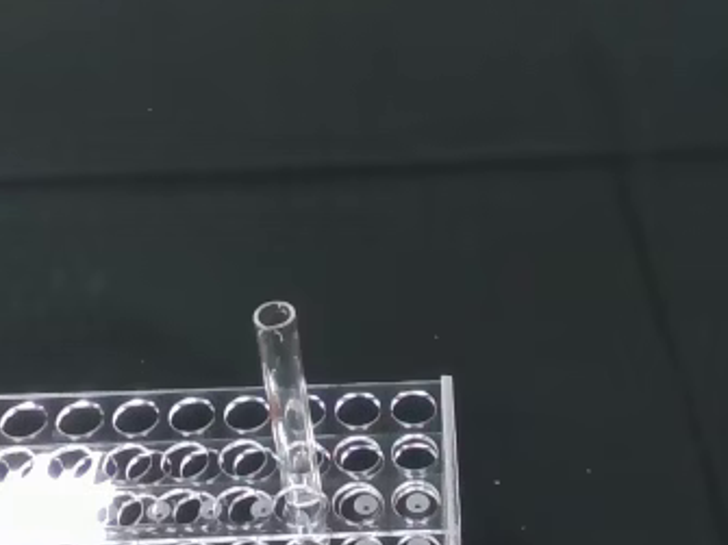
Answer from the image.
1. Determine whether the surface at (x=405, y=224) or the surface at (x=607, y=467) is closer to the camera.
surface at (x=607, y=467)
2. Which has the larger depth value, the tube at (x=281, y=402) or the surface at (x=563, y=14)?
surface at (x=563, y=14)
3. Give the depth of the rack at (x=135, y=535) relative to the camera. Give it in centimetres. Digits only.
56.7
4. What's the z-distance of the surface at (x=481, y=413) from the camera in centimetres? Digits only.
65.8
5. Give me the depth of the surface at (x=633, y=431). Give it in centimetres. Digits only.
64.6
6. Compute the depth of the surface at (x=590, y=163) in camera coordinates. Give it in centimetres. Digits only.
79.8
7. what is distance of the surface at (x=72, y=46) to the camera
Give it in centimetres. Digits only.
91.5
8. How far is the rack at (x=135, y=535) from the tube at (x=281, y=402) in centimetres? Digits only.
9.7
